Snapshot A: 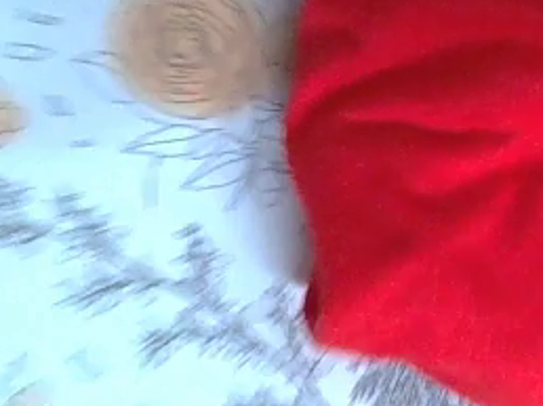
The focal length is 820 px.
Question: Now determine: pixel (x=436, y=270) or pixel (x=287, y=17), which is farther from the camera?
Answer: pixel (x=287, y=17)

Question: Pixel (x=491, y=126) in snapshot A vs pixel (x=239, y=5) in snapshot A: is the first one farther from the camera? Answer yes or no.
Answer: no

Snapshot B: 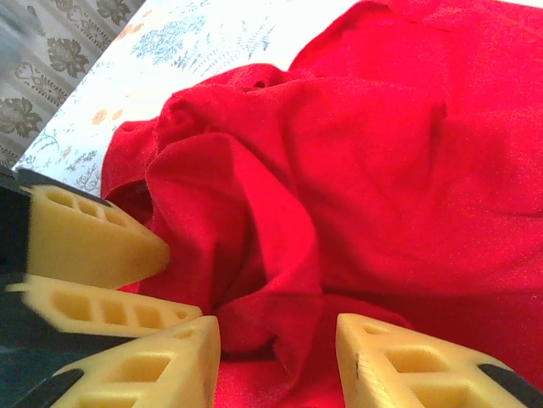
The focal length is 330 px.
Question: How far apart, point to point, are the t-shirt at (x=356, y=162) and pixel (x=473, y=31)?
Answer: roughly 14.6 centimeters

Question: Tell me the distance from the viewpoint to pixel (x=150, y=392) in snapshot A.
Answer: roughly 20.4 centimeters

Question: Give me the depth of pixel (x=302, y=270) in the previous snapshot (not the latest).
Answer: roughly 21.6 centimeters

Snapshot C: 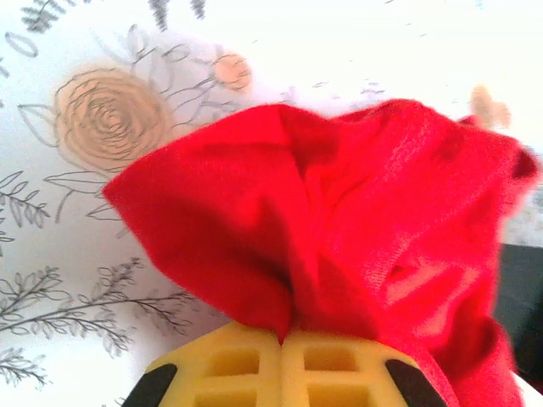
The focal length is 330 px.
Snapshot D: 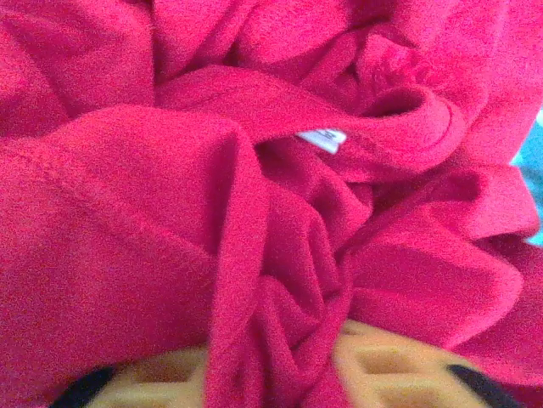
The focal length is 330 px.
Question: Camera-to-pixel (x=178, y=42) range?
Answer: roughly 9.2 centimeters

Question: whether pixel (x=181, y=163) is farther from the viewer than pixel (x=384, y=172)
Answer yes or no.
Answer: no

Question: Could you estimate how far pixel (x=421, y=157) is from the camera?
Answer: roughly 9.4 centimeters

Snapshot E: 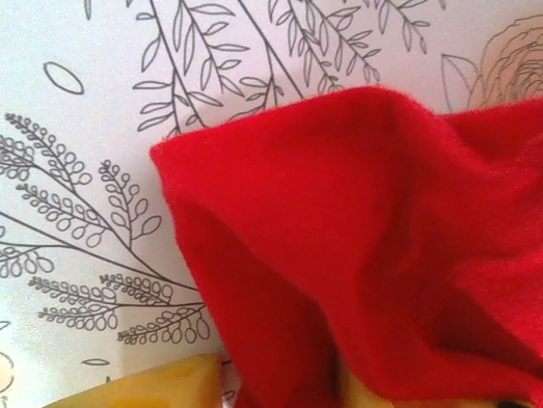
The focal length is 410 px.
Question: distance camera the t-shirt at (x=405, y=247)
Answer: roughly 8.5 centimeters

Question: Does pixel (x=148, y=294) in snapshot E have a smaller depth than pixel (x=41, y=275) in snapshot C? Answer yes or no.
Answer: yes

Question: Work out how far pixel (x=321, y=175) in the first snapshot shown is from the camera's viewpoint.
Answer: roughly 19.0 centimeters

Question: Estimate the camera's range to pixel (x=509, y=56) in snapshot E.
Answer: roughly 9.4 centimeters

